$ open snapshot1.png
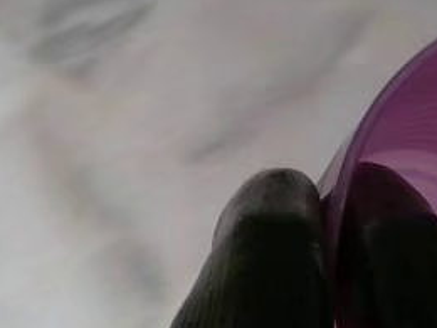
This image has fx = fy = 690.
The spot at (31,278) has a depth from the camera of 77.4cm.
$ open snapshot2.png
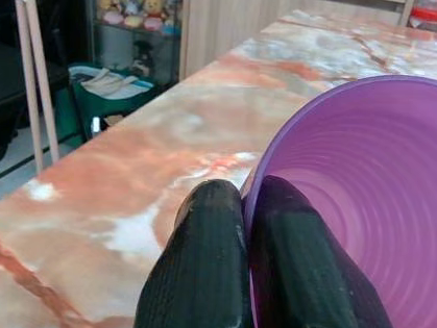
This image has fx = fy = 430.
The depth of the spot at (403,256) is 14.0cm.
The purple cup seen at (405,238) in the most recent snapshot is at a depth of 14.0cm.
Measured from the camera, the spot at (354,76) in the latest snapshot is 49.6cm away.
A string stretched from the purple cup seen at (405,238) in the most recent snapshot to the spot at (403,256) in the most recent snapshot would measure 0.6cm.
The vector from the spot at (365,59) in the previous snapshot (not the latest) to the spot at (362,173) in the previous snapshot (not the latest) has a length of 70.1cm.
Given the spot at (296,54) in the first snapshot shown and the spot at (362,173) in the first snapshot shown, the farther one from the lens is the spot at (296,54) in the first snapshot shown.
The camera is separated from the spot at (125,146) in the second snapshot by 30.5cm.
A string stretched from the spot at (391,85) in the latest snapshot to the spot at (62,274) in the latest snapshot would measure 16.7cm.
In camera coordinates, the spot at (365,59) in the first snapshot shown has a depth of 76.1cm.
